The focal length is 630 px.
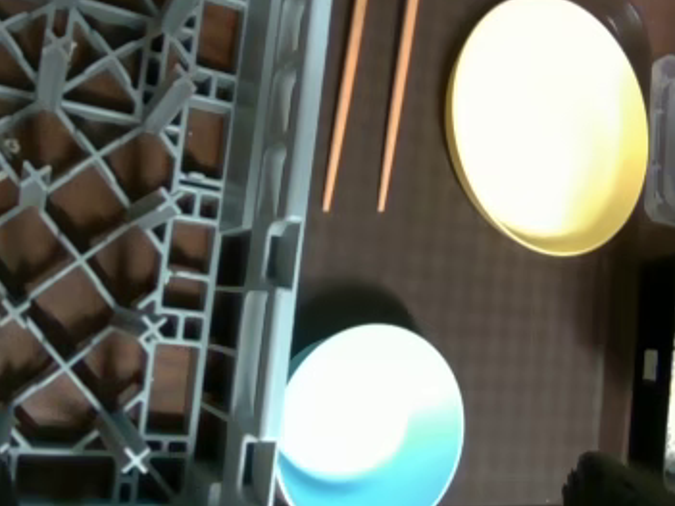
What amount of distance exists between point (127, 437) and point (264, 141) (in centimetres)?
15.4

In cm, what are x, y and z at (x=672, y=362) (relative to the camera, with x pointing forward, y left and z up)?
(47.5, -24.4, -8.1)

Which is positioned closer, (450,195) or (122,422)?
(122,422)

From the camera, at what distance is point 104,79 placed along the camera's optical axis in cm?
31.8

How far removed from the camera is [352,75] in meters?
0.392

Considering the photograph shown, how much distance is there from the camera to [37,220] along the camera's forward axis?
304mm

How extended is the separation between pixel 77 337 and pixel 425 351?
190 mm

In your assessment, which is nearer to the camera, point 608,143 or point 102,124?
point 102,124

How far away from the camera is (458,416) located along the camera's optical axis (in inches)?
14.52

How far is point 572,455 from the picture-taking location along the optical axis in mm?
472

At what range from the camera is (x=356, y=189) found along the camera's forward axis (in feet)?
1.302

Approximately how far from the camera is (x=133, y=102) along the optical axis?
0.325 m

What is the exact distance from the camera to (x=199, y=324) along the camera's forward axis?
33.5 centimetres

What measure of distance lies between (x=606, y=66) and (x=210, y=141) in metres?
0.317

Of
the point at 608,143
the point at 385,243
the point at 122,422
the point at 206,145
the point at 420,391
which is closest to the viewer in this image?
the point at 122,422

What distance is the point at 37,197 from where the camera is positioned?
29.9 cm

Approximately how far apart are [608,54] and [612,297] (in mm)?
184

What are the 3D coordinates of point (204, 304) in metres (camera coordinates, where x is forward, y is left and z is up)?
(0.336, 0.073, -0.028)

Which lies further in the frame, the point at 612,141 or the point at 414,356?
the point at 612,141

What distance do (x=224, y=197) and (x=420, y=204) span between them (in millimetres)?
140

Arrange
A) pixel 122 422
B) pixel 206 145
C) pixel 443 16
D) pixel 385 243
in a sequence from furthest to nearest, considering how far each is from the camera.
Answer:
pixel 443 16
pixel 385 243
pixel 206 145
pixel 122 422

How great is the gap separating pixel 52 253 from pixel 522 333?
0.317m

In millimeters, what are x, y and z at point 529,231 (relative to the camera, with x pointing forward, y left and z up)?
(459, -136, 15)
